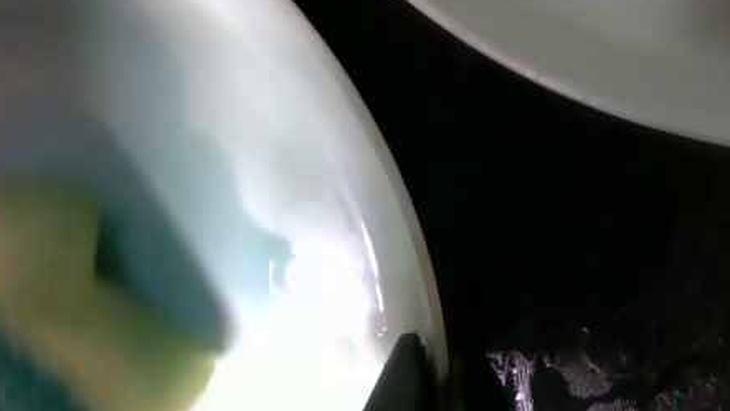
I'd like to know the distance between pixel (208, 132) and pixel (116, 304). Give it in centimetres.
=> Just about 4.1cm.
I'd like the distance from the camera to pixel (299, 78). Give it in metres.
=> It's roughly 0.094m from the lens.
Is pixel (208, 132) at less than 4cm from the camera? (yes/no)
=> no
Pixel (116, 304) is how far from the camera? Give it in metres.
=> I'd say 0.115m.
